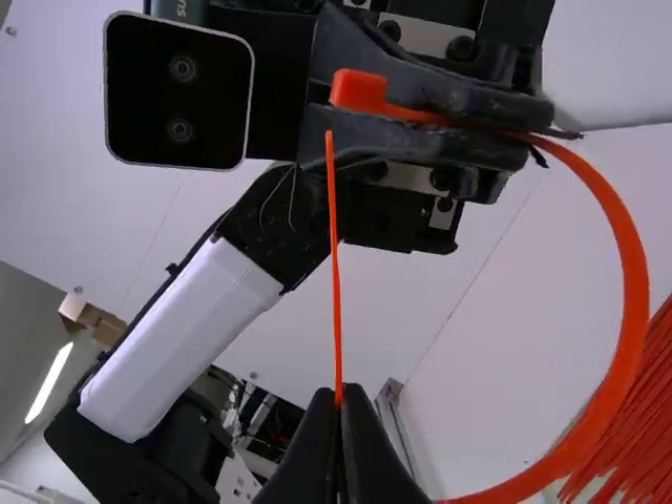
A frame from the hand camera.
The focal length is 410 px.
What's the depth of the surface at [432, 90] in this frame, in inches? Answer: approximately 2.7 inches
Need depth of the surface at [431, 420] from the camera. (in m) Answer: approximately 0.736 meters
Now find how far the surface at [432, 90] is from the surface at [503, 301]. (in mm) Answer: approximately 718 millimeters
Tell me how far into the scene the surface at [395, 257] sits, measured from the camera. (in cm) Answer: approximately 83.1 centimeters
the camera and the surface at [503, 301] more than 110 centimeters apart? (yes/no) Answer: no
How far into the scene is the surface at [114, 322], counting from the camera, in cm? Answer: approximately 249.8 centimeters
